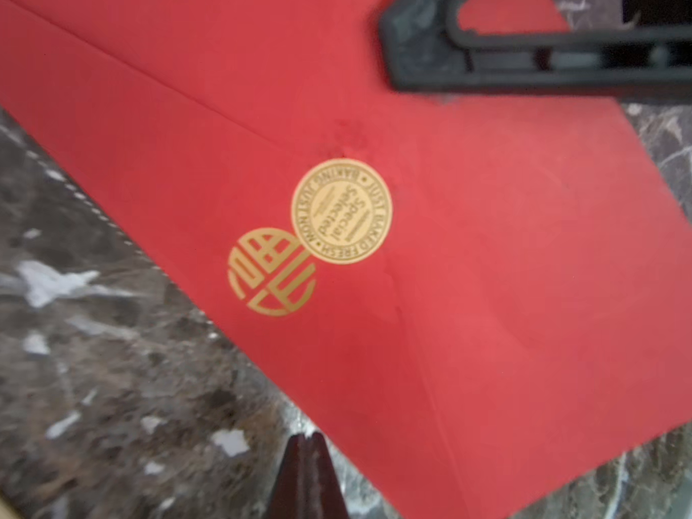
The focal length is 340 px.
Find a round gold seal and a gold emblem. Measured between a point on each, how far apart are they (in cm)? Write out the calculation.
Round gold seal: pixel (340, 202), depth ≈ 9.2 cm
Gold emblem: pixel (276, 294), depth ≈ 10.2 cm
Difference across the image ≈ 3.0 cm
Depth difference = 10.2 - 9.2 = 1.0 cm
Total distance = √(difference across the image² + depth difference²) = √(3.0² + 1.0²) = 3.2 cm
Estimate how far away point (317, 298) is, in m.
0.101
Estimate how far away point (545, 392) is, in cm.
10.8
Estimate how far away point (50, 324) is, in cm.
9.4
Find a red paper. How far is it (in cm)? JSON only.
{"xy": [539, 328], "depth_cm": 9.6}
